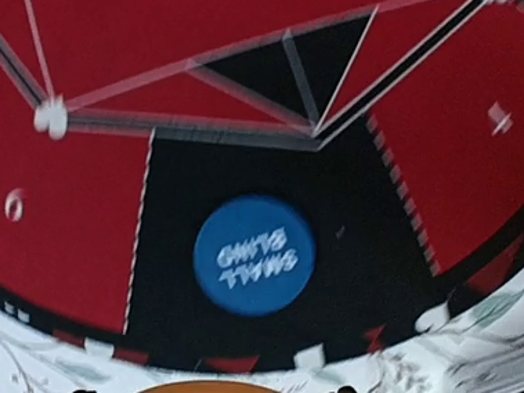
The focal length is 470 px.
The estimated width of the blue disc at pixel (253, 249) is 5 cm.
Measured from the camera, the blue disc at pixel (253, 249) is 19 cm away.
